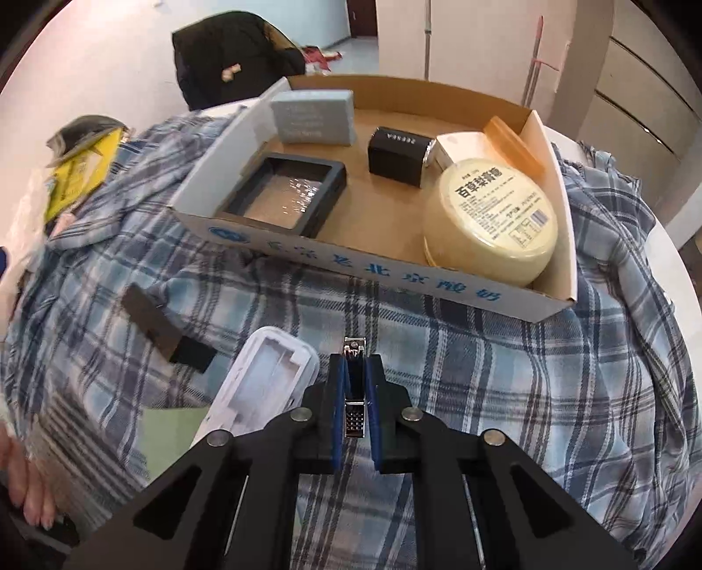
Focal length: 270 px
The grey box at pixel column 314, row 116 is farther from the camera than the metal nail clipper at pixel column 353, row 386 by 62 millimeters.
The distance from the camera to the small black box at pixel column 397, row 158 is 160 millimeters.
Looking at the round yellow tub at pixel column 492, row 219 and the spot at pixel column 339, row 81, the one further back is the spot at pixel column 339, row 81.
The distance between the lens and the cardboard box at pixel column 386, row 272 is 129 millimeters.
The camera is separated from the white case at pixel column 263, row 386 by 119 millimeters.
